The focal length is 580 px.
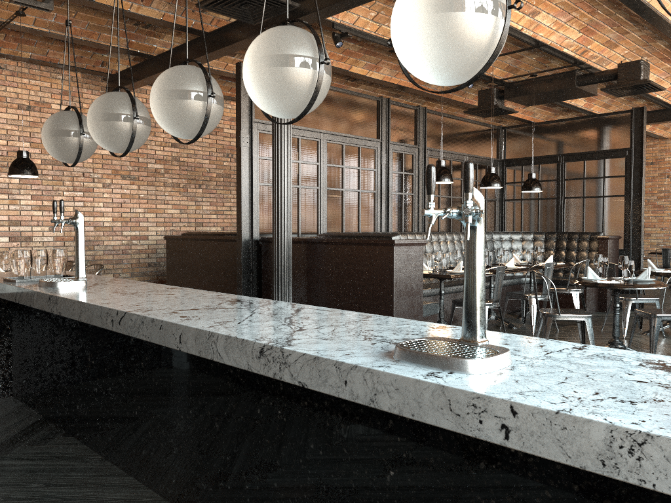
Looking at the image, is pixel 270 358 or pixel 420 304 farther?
pixel 420 304

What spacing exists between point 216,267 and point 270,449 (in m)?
5.29

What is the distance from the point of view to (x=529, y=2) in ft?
20.1

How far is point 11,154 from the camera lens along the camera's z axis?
7.87 meters

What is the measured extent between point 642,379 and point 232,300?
1.94 m

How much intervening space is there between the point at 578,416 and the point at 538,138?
31.5 feet

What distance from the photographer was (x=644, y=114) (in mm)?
8693

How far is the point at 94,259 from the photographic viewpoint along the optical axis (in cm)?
870

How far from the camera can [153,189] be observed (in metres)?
9.31

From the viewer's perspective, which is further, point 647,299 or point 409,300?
point 647,299

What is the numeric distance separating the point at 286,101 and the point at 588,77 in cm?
709

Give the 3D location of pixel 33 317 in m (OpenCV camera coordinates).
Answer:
(-2.05, 0.45, 3.94)

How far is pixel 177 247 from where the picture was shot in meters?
7.88

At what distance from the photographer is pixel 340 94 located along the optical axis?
7.55 m

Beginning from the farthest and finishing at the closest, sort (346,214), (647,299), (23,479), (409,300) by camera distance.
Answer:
(346,214)
(647,299)
(409,300)
(23,479)

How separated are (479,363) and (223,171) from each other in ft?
30.5

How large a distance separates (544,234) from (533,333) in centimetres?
309

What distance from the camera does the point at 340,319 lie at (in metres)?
2.27

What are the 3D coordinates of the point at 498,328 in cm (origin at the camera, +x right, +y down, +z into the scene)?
(206, 97, 731)

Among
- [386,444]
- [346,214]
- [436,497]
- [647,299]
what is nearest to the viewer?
[436,497]

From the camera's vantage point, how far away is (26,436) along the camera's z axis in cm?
350

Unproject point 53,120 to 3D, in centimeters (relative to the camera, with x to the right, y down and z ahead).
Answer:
(-176, -82, 363)

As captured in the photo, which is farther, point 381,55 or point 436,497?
point 381,55
